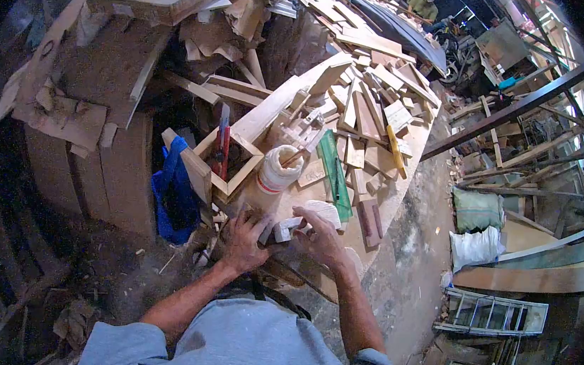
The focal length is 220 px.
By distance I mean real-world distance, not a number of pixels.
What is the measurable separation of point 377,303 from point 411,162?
1.345 m

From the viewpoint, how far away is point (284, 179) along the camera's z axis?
1.398 feet

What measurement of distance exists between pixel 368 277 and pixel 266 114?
5.186 ft

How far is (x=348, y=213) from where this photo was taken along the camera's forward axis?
1.836 ft

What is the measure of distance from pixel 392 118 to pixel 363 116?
0.160 m

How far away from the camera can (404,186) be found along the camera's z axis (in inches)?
26.61

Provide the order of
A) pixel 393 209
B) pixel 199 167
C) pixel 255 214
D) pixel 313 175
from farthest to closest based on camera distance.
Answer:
1. pixel 393 209
2. pixel 313 175
3. pixel 255 214
4. pixel 199 167

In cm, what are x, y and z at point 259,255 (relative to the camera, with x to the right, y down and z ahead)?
(-6.6, 15.0, 42.7)

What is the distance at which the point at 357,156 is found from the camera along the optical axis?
611mm

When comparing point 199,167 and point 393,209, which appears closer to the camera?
point 199,167

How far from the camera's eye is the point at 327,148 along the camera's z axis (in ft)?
1.943

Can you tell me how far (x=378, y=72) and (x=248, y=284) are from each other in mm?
2155

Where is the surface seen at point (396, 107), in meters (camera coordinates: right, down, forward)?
(0.382, -0.280, 0.703)

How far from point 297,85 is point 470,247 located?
2478 mm

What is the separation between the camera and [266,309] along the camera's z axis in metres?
0.366

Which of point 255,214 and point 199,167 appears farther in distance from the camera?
point 255,214

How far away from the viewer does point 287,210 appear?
523mm

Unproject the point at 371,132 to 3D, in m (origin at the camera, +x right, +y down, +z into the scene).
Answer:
(0.240, -0.155, 0.617)

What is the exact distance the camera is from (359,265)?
1.719 ft

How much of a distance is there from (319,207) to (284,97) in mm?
286

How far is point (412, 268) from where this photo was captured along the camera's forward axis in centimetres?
169.9

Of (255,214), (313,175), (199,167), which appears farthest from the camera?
(313,175)
